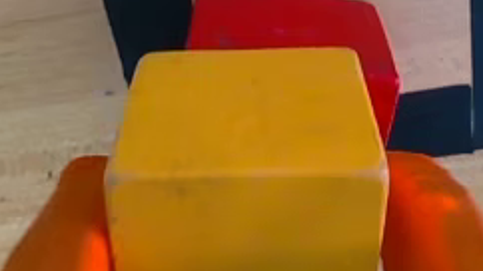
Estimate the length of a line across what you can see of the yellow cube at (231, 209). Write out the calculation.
Real size ≈ 4.0 cm
Edge pixels: (108, 209), (384, 209)
Apparent size = 384 − 108 = 276 px
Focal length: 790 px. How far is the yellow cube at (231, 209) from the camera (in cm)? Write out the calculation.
Depth = focal length × real size / apparent size = 790 × 4.0 / 276 = 11.4 cm
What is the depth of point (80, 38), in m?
0.184
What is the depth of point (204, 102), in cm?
12.6
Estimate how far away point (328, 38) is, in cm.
15.9
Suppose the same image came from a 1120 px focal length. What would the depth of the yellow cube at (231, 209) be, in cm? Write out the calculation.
Depth = focal length × real size / apparent size = 1120 × 4.0 / 276 = 16.2 cm
